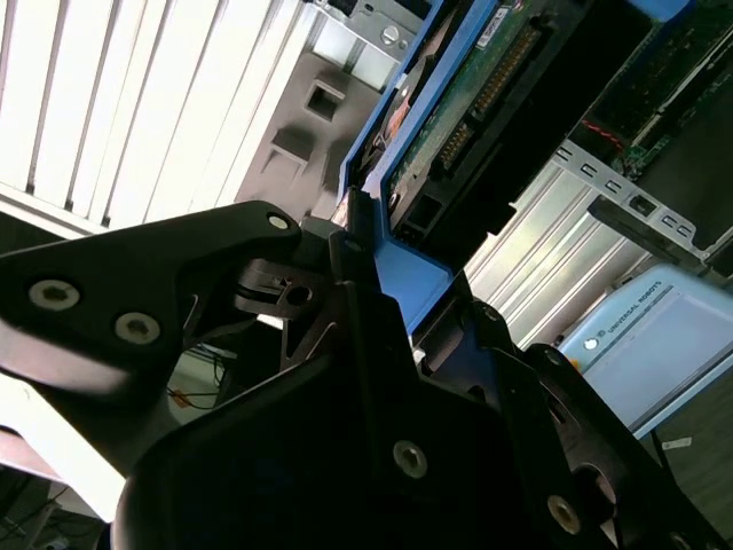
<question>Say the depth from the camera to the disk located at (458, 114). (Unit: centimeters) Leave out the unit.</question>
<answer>12.6</answer>
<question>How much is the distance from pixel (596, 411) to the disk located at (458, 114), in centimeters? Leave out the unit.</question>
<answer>8.5</answer>
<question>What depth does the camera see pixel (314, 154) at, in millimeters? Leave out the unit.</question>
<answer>450</answer>
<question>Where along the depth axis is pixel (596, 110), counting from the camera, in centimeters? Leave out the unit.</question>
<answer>42.0</answer>
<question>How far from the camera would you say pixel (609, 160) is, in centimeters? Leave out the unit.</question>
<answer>30.1</answer>
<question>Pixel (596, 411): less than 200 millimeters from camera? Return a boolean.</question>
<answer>true</answer>
